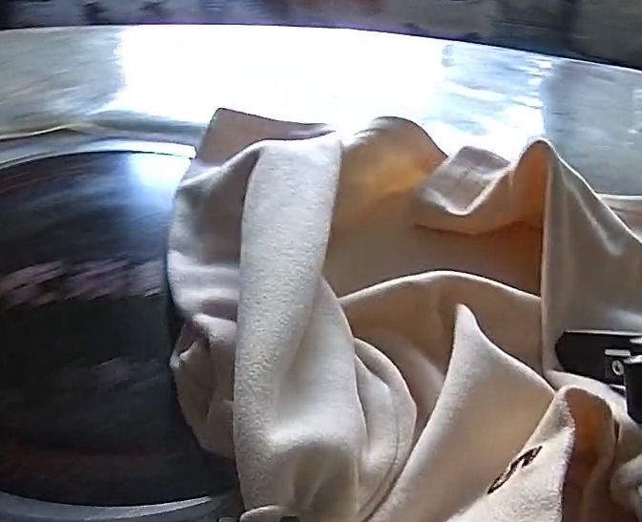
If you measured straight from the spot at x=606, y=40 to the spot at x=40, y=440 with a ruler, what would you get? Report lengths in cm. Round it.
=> ~211 cm
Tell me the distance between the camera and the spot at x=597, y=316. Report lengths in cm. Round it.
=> ~25 cm
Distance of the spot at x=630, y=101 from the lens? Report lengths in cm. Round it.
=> ~59 cm
